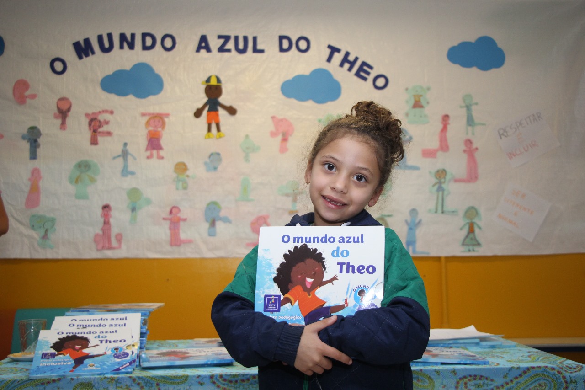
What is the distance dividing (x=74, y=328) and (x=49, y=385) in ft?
0.53

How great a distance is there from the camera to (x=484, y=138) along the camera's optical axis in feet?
8.78

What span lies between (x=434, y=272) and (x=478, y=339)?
42.4 inches

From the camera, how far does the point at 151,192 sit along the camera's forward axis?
101 inches

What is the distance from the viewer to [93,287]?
254cm

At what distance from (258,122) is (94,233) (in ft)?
3.29

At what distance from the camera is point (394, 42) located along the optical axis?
8.77 ft

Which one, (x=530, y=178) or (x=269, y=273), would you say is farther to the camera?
(x=530, y=178)

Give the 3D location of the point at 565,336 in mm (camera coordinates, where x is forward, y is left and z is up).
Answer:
(2717, -1476, -767)

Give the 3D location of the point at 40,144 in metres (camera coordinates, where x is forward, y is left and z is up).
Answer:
(2.53, 1.27, 0.25)

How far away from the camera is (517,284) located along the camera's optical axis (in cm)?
270

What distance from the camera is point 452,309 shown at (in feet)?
8.79

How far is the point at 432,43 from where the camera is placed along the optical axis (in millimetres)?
2689

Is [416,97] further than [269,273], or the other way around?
[416,97]

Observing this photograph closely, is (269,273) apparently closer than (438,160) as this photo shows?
Yes

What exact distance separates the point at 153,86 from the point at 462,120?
1.63m

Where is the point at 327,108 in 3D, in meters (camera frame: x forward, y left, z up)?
(2.63, -0.19, 0.46)

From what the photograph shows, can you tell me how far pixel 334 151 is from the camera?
1.08m

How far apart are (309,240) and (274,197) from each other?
5.23 feet

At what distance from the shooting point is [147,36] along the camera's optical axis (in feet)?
8.57

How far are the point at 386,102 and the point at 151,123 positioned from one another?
1.23 metres
